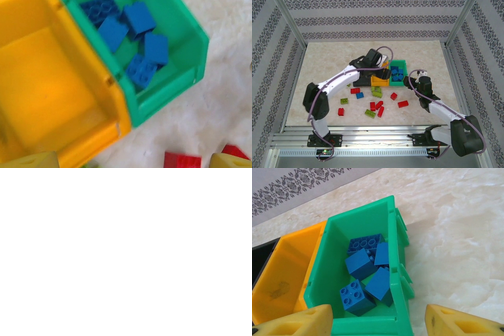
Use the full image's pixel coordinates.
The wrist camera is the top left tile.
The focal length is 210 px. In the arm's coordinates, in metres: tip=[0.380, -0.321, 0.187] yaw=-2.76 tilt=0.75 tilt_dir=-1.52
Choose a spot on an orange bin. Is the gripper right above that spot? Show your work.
Orange bin: pixel (31, 80)
Going straight down, the gripper lands at: (97, 149)
Gap right in the image ≈ -0.079 m
Gap up in the image ≈ 0.078 m
Image right, in the arm's axes = (cos(yaw), sin(yaw)) = (cos(-2.76), sin(-2.76)) = (-0.928, -0.372)
Image up, in the arm's axes = (-sin(yaw), cos(yaw)) = (0.372, -0.928)
Move = gap right × image right + gap up × image up = -0.079 × (-0.928, -0.372) + 0.078 × (0.372, -0.928) = (0.102, -0.043) m
Goal = tip + move = (0.380, -0.321) + (0.102, -0.043) = (0.482, -0.364) m
Length of the move = √(0.102² + (-0.043)²) = 0.111 m
Lined up (within 0.02 m)? 0.111 ≥ 0.02, so no
